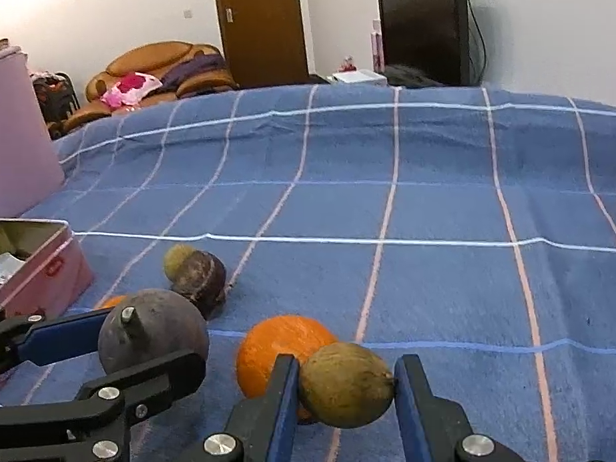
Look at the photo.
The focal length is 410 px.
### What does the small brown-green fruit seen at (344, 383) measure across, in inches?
approximately 1.0 in

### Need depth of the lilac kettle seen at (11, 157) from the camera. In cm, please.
approximately 38.3 cm

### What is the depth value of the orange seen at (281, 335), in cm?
approximately 16.4 cm

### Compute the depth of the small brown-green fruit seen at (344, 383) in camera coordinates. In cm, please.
approximately 10.6 cm

